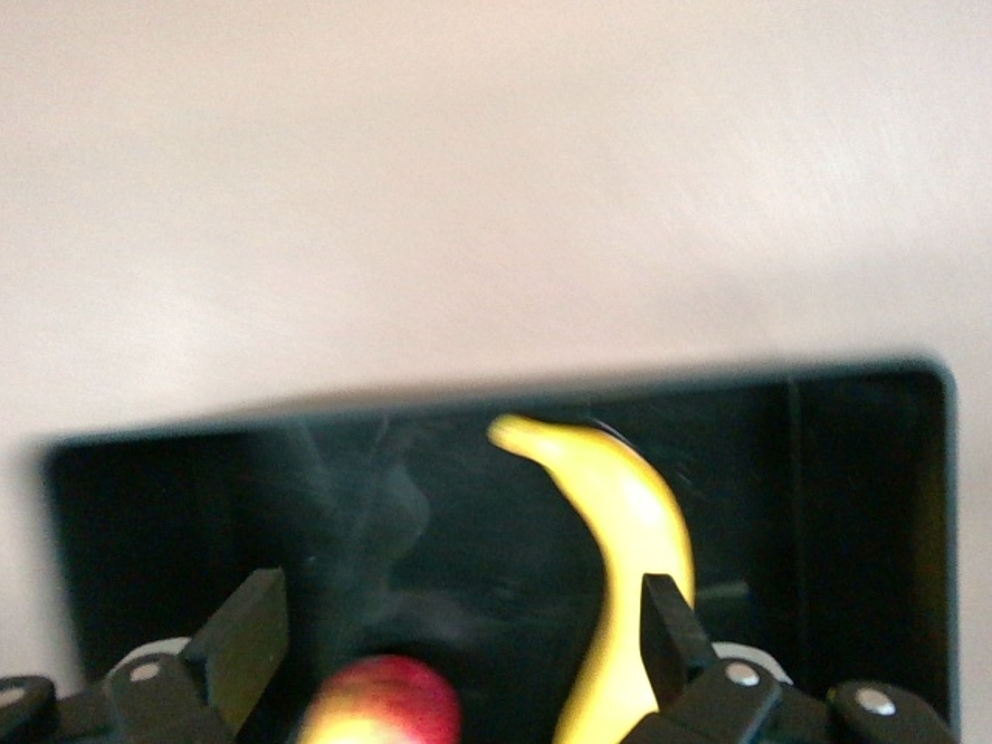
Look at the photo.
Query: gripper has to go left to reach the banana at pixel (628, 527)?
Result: Nope.
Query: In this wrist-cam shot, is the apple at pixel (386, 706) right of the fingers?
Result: Nope.
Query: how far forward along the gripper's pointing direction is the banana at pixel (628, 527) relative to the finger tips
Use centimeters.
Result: 10.6
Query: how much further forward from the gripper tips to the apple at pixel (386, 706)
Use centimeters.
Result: 9.3
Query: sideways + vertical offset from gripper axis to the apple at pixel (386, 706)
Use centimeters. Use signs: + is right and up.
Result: [-4.1, -9.1]
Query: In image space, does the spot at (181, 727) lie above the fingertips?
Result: Nope.
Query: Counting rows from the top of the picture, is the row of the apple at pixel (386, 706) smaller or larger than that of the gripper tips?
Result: Larger.
